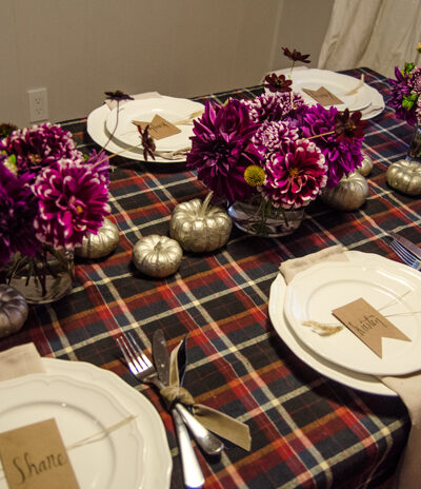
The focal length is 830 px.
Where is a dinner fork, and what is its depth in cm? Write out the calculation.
Location: (153, 378)
Opposite edges: (118, 337), (218, 453)
Size in the image = sqrt((218 - 118)^2 + (453 - 337)^2) = 153 px
Real size: about 19.9 cm
Depth = focal length * real size / size in the image = 830 * 19.9 / 153 = 108.0 cm
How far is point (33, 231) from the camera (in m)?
1.01
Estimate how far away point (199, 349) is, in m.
1.14
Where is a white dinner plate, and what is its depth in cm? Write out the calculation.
Location: (307, 352)
Opposite edges: (278, 274), (371, 393)
Size in the image = sqrt((371 - 278)^2 + (393 - 274)^2) = 151 px
Real size: about 20.3 cm
Depth = focal length * real size / size in the image = 830 * 20.3 / 151 = 111.6 cm
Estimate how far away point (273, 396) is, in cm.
109.0
